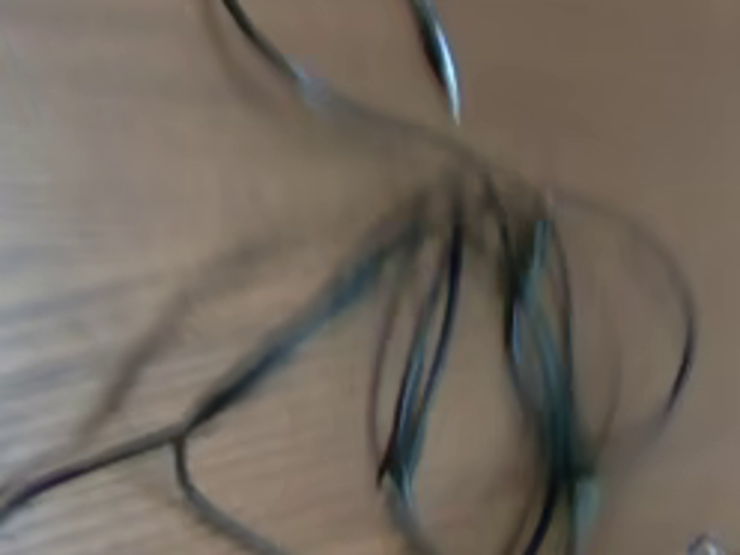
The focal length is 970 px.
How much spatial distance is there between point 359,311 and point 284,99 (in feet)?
0.31

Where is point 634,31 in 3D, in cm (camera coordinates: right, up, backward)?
(15.1, 14.5, -61.0)

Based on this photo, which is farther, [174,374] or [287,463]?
[287,463]

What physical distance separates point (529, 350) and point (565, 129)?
12.9 centimetres

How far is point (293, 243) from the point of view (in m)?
0.40

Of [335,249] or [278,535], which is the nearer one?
[278,535]

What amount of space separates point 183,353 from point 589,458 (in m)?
0.24

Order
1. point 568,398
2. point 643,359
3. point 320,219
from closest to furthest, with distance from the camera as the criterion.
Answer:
point 320,219 < point 568,398 < point 643,359

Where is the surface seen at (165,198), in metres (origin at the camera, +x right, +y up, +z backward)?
(-0.077, 0.030, -0.357)

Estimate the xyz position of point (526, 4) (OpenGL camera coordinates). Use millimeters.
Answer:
(80, 145, -539)

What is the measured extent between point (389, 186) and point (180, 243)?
11.8cm

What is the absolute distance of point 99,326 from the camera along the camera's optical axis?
1.079ft

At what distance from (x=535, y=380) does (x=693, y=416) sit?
0.451 feet

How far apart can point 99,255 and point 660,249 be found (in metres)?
0.36

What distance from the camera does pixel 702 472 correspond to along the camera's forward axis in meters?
0.58

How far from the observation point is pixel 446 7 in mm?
492

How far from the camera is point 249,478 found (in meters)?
0.36

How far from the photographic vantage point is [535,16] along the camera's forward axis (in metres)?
0.54

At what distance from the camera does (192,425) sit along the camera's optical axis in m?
0.35

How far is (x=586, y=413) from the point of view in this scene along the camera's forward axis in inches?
20.25

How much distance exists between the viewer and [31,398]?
0.31 meters

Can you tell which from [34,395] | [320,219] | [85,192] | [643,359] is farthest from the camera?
[643,359]

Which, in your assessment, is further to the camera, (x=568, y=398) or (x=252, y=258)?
(x=568, y=398)
